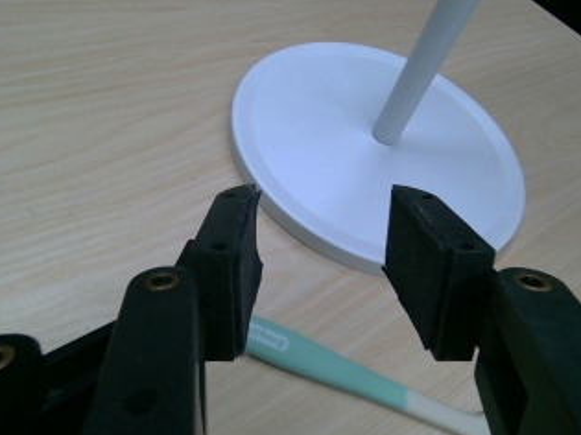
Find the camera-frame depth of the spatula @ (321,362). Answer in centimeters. I'd say 18.2 cm.
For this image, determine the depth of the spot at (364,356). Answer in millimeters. The depth is 194 mm.
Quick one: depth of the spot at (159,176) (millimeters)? The depth is 230 mm.
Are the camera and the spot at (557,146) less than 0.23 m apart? no
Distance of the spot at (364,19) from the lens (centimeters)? Estimated at 38.6 cm.
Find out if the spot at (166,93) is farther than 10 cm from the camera yes
